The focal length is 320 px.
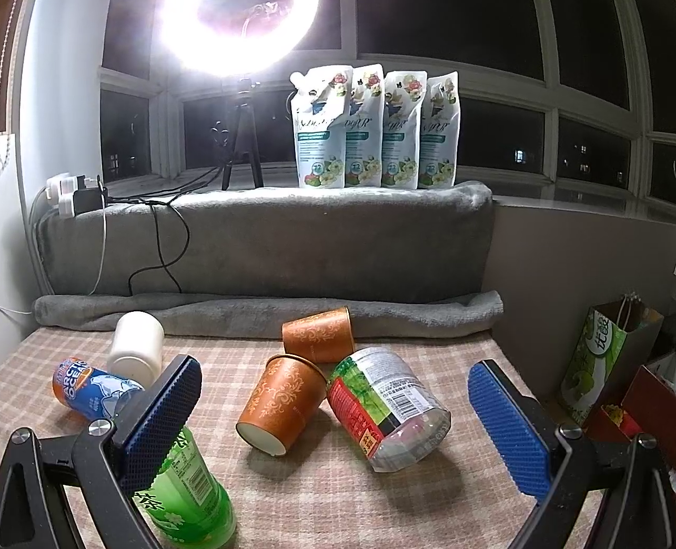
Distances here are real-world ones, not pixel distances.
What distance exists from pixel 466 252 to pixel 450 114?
0.255 metres

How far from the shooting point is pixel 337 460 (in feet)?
0.879

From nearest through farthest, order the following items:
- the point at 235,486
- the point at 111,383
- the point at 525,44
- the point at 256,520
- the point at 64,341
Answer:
the point at 256,520, the point at 235,486, the point at 111,383, the point at 64,341, the point at 525,44

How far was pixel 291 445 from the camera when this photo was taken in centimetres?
26.1

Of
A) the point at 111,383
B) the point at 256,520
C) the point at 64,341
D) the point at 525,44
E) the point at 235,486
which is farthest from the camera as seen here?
the point at 525,44

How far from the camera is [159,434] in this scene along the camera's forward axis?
0.073 meters

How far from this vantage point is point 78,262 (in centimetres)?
45.8

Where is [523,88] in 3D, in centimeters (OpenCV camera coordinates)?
(77.5, -76.9, 102.4)

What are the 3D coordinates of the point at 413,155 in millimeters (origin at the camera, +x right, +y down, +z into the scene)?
(132, -207, 529)

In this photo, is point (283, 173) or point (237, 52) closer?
point (237, 52)

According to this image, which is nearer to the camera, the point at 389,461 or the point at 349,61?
the point at 389,461

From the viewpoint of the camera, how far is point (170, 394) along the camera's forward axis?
0.270 feet

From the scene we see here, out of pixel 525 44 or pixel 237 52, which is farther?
pixel 525 44

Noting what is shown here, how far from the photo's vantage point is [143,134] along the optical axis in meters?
0.980

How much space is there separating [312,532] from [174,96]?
4.460ft

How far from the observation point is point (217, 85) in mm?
1014

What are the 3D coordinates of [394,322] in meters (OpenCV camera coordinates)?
(0.078, 0.066, 0.439)

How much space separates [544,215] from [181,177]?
1214mm

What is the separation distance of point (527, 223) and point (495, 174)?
2.810 feet

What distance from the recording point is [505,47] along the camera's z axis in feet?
3.191

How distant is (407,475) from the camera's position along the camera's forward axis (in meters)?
0.244

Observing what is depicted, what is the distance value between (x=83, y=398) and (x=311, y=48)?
1224mm

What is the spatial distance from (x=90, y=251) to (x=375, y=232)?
491mm
